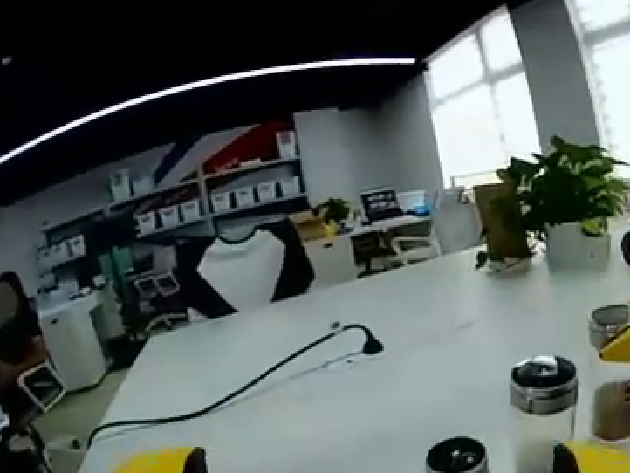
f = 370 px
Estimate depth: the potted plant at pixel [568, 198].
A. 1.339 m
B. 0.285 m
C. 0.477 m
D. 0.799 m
D
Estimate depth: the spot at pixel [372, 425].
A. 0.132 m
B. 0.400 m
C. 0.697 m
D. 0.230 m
B
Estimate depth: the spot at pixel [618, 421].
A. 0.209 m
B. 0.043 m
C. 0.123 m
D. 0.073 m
A
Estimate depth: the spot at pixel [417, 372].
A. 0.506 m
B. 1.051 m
A
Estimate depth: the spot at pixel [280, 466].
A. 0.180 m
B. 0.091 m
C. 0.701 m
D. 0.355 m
D
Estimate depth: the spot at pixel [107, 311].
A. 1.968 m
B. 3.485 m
B
